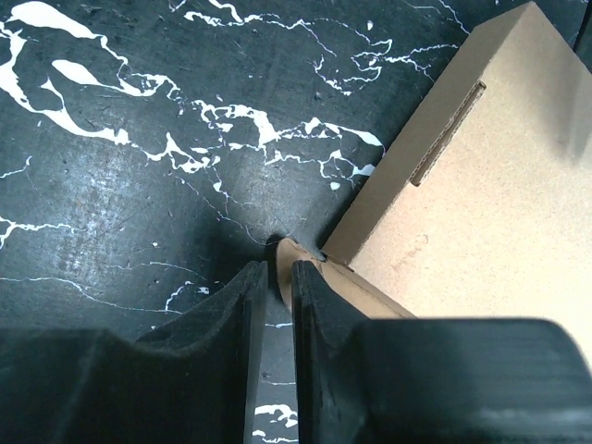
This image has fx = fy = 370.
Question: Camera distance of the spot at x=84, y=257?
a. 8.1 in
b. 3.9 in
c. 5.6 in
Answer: c

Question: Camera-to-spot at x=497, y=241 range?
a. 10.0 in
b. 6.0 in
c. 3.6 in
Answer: b

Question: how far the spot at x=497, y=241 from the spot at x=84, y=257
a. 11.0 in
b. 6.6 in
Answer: b

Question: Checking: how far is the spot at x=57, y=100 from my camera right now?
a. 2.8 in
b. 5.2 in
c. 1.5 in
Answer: b

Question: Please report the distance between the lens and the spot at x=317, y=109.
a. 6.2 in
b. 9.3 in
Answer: a

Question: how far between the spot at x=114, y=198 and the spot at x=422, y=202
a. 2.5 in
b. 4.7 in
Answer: b

